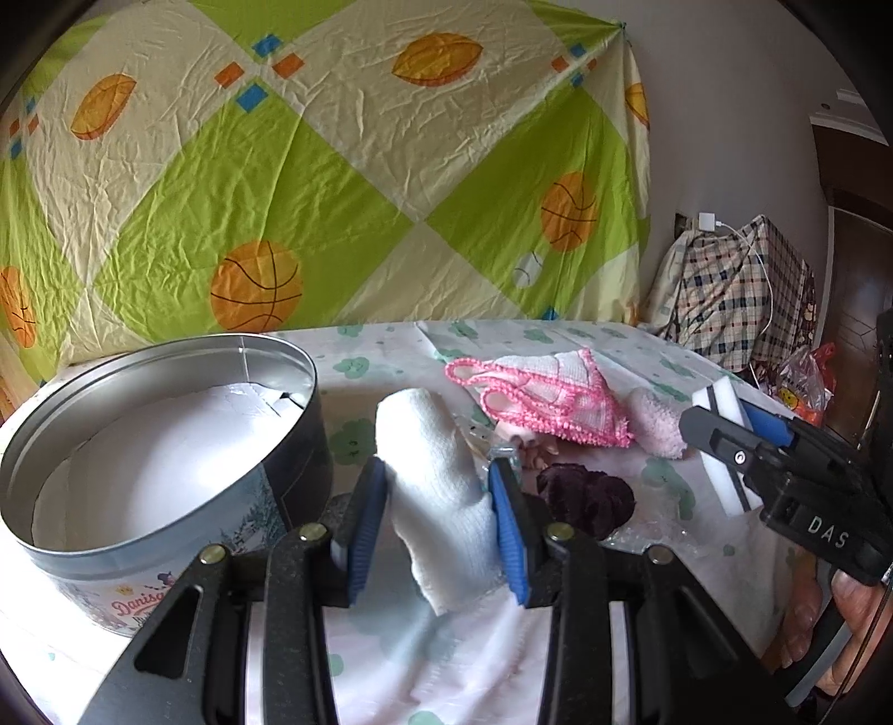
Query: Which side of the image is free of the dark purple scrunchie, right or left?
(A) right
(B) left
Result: B
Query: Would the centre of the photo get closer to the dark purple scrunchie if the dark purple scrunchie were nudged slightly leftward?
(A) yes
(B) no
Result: A
